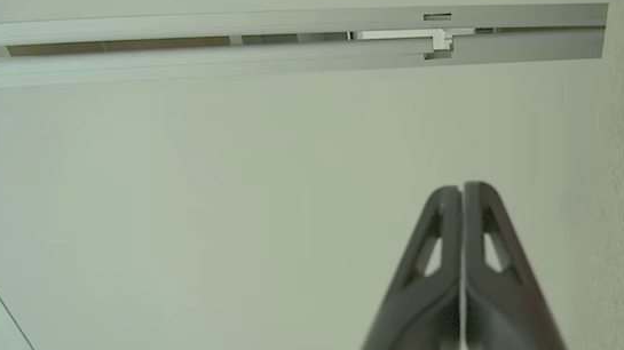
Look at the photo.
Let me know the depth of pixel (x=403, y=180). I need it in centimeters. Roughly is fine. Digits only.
85

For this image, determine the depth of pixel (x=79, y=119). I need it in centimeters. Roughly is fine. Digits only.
88

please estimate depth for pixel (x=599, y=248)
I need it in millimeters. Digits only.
399

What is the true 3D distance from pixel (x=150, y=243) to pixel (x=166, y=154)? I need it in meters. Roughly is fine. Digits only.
0.18

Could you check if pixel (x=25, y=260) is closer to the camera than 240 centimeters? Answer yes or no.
Yes

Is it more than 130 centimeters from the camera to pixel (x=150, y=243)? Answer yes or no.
No

